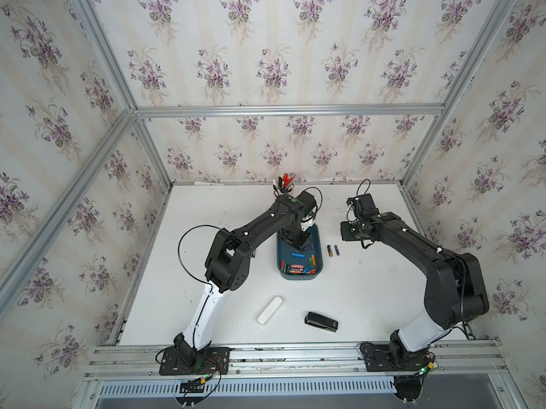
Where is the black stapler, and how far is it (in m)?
(312, 318), 0.797 m
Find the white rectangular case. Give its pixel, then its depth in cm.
(274, 304), 82.7 cm
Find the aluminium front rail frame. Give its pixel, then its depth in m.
(469, 374), 0.759 m
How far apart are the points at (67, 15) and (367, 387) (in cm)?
133.2
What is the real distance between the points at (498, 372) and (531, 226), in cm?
43.9
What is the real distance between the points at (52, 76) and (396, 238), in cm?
95.1
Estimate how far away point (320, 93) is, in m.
0.953
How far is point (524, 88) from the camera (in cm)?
70.5
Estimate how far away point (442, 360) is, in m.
0.763
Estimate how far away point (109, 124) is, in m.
0.852
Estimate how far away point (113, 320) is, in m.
0.858
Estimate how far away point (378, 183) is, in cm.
126.8
